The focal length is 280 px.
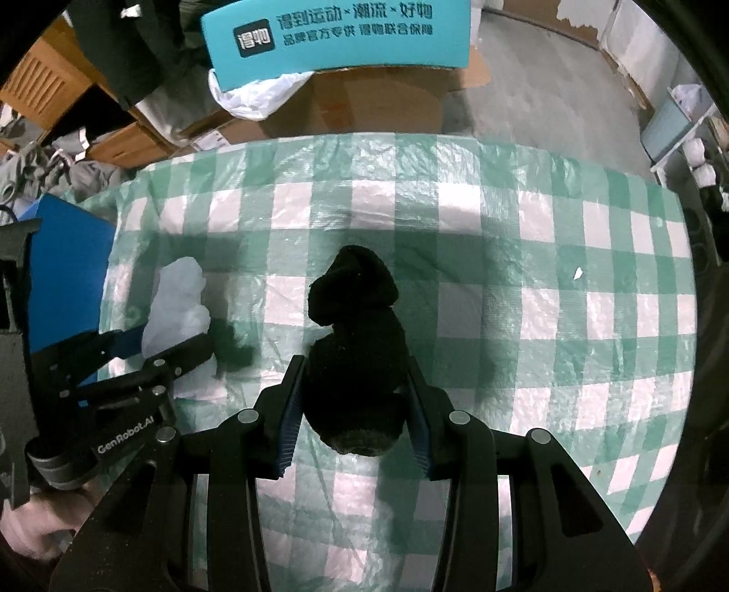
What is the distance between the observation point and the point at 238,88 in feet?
0.975

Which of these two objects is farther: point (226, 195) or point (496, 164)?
point (226, 195)

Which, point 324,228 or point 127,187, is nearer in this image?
point 324,228

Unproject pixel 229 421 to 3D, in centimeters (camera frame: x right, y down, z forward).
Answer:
(-3.7, 3.8, 7.3)

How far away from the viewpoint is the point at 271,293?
0.195 meters

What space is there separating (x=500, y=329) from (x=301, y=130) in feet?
1.484

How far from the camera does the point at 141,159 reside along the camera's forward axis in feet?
2.178

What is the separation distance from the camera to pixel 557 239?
6.31 inches

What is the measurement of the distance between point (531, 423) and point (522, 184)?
0.555 feet

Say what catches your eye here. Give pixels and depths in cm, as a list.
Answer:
- bunched black sock (356,337): 10.1 cm
- white bag (178,310): 15.9 cm
- cloth (523,254): 16.6 cm

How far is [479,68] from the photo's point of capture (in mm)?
331

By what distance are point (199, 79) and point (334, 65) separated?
0.501 m

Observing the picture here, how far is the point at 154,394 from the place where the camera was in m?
0.100

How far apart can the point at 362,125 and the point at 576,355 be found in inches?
17.95

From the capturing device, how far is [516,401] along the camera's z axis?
6.26 inches

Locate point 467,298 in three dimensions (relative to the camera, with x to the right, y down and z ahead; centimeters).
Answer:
(7.5, 0.2, 17.3)

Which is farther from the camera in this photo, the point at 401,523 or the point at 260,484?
the point at 260,484

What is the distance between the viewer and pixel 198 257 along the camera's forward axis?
20.4cm
